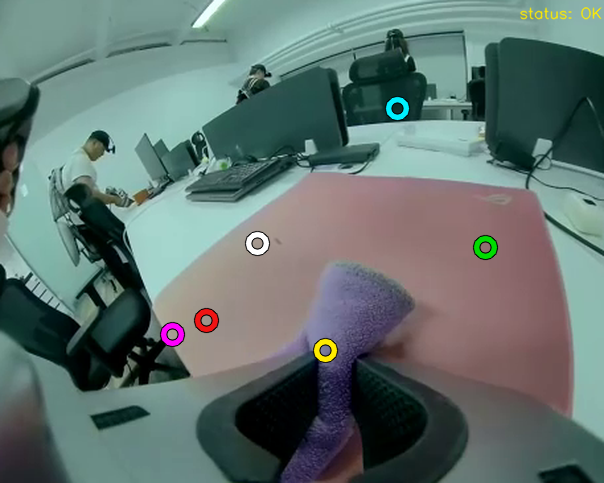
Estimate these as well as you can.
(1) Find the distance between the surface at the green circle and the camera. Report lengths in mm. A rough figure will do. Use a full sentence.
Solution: From where the picture was taken, the surface at the green circle is about 147 mm away.
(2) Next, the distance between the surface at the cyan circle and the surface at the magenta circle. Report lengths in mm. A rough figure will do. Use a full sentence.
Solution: The Euclidean distance from the surface at the cyan circle to the surface at the magenta circle measures 1277 mm.
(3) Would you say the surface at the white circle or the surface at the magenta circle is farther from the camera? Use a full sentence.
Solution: Of the surface at the white circle and the surface at the magenta circle, the one with the larger depth is the surface at the white circle.
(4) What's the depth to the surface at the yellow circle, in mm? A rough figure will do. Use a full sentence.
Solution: In this image, the depth of the surface at the yellow circle is roughly 90 mm.
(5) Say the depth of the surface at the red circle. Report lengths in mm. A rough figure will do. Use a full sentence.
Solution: From the look of it, the surface at the red circle is 200 mm from the camera.
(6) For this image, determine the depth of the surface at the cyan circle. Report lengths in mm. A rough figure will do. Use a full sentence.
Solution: From the look of it, the surface at the cyan circle is 910 mm from the camera.
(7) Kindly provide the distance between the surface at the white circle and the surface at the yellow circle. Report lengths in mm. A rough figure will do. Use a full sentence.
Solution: The surface at the white circle and the surface at the yellow circle are 220 mm apart.
